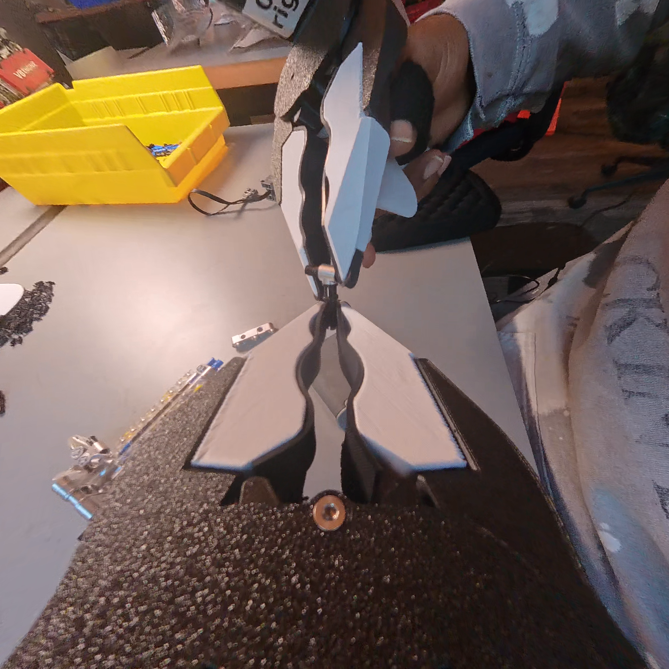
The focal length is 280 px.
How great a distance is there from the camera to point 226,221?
1.218 ft

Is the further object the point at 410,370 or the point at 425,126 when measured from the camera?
the point at 425,126

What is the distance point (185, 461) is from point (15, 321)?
15.23 inches

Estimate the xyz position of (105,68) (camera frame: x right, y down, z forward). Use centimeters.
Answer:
(-47.8, -55.6, 58.6)

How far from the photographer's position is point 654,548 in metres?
0.133

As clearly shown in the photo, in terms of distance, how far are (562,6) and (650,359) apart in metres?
0.214

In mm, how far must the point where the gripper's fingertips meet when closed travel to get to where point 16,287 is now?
416

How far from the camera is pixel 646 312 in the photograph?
15.3cm

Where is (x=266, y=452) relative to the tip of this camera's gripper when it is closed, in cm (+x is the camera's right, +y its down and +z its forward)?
(-1.6, 4.2, -8.6)

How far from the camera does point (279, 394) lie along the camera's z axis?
0.082 meters

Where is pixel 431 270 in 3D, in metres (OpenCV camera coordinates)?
(0.097, -0.064, 0.281)

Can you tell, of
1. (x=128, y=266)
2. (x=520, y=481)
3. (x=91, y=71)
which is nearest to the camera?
(x=520, y=481)

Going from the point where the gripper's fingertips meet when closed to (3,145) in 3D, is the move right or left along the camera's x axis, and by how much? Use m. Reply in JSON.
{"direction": "left", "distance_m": 0.424}

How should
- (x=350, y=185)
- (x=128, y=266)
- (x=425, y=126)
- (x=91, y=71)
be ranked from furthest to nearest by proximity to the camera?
(x=91, y=71) → (x=128, y=266) → (x=425, y=126) → (x=350, y=185)

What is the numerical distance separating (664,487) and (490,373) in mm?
99

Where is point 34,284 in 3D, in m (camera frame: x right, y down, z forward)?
(-0.355, -0.060, 0.333)

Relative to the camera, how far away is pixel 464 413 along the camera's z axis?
3.03 inches

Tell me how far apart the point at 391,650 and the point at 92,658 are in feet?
0.130

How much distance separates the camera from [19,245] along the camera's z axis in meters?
0.391

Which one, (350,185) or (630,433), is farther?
(630,433)

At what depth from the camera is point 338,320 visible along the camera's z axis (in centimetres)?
12.4

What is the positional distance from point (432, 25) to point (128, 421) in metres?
0.327

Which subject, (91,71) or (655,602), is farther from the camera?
(91,71)

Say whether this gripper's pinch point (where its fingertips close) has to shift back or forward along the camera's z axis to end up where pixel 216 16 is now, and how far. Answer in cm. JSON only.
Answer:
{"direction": "forward", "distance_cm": 39.7}

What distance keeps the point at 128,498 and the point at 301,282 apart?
250mm

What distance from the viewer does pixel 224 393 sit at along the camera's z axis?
0.082m

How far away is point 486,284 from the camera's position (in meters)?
0.396
